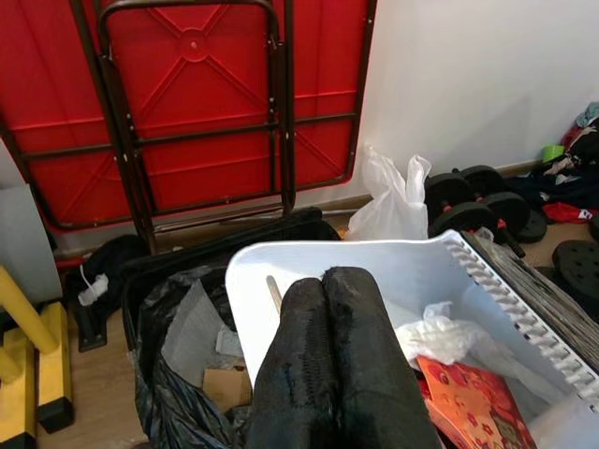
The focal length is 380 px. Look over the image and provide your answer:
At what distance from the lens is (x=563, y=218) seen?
135.3cm

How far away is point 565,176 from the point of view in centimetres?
142.9

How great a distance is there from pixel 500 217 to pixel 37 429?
1306mm

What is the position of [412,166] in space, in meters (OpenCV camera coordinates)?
(0.320, -0.157, 1.114)

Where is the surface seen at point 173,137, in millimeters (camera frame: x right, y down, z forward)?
(-310, -201, 916)

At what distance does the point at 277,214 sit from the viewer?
1.138 meters

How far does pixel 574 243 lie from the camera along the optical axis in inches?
47.26

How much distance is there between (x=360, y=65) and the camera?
97.8 cm

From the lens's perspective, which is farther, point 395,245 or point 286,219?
point 286,219

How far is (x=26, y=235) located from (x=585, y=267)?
143.1 centimetres

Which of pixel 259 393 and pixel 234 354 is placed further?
pixel 234 354

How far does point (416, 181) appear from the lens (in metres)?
1.093

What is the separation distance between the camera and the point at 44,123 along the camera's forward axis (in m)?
0.811

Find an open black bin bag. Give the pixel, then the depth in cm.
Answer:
(177, 374), 61.6 cm

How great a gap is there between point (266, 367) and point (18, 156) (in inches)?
38.78

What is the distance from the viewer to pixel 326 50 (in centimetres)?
92.8

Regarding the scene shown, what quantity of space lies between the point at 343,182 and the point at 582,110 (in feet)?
3.492
